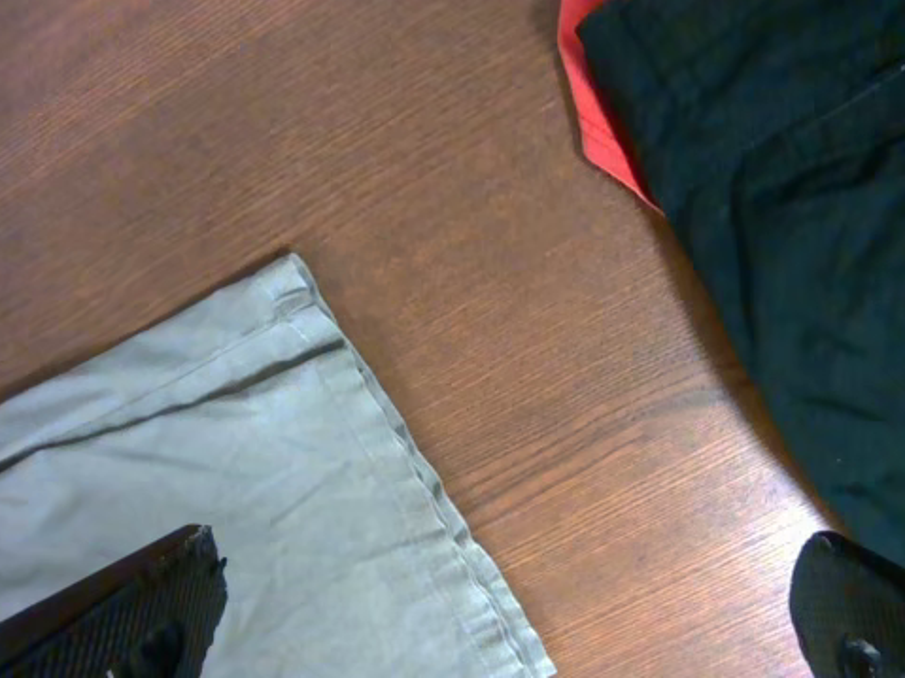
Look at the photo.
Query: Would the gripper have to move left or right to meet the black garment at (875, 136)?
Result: Right
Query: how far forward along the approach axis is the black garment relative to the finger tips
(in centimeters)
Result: 19.9 centimetres
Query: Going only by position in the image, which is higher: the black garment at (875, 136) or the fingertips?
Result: The black garment at (875, 136)
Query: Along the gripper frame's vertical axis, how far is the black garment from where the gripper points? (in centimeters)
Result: 4.1 centimetres up
